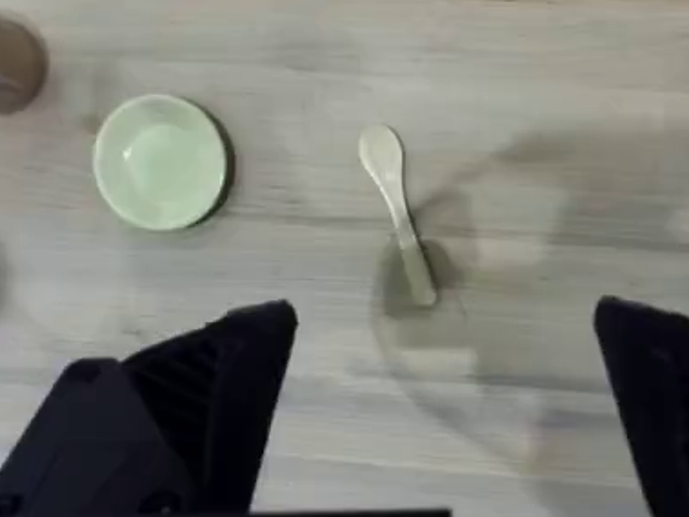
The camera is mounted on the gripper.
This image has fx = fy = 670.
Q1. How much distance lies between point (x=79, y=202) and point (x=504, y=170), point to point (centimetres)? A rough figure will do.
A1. 26 centimetres

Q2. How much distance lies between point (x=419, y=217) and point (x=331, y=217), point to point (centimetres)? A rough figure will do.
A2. 5 centimetres

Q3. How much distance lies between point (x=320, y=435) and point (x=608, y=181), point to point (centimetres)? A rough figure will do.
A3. 23 centimetres

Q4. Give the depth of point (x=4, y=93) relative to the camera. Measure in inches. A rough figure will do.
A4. 16 inches

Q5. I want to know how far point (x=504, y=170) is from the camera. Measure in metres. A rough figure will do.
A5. 0.38 metres

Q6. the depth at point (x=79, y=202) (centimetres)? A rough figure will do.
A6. 43 centimetres

